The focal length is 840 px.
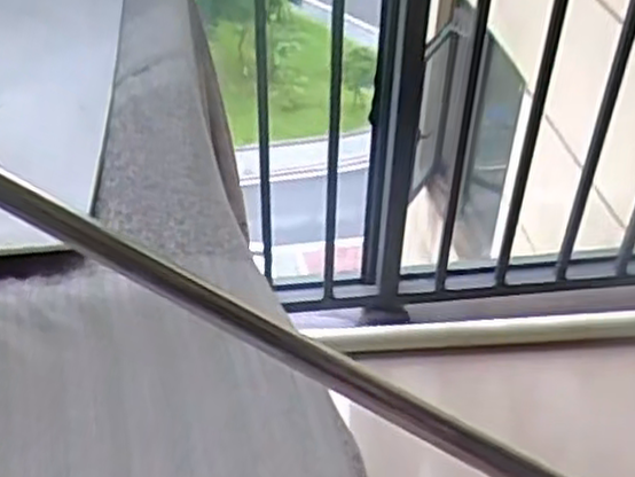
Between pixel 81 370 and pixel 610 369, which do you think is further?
pixel 610 369

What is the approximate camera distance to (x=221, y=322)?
16.66 inches

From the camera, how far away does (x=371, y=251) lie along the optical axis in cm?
178.9

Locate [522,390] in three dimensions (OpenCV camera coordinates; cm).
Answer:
(40.0, 30.3, 170.8)

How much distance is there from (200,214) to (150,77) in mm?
244

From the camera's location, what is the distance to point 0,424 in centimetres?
51.7

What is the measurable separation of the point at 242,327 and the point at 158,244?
0.252m

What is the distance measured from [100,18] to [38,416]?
605mm

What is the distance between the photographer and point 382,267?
1.768 metres

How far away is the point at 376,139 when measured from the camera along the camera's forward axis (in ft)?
5.310

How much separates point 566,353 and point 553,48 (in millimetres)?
685

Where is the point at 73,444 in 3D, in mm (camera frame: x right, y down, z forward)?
(-154, 130, 508)

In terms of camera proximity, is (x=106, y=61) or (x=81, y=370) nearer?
(x=81, y=370)

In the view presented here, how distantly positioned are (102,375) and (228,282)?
0.144 metres

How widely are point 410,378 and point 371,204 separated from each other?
1.179 feet

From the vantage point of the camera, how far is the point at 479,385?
170.2 cm

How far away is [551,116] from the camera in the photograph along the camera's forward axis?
7.250 feet

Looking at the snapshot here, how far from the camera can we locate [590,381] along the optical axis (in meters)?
1.726

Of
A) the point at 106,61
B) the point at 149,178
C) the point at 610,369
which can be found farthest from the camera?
the point at 610,369

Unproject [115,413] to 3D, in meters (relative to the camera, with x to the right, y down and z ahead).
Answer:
(-0.132, 0.114, 0.529)

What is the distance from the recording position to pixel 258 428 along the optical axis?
0.520 metres

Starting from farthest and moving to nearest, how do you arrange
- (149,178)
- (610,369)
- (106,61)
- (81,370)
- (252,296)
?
1. (610,369)
2. (106,61)
3. (149,178)
4. (252,296)
5. (81,370)

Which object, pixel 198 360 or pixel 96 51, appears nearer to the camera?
pixel 198 360
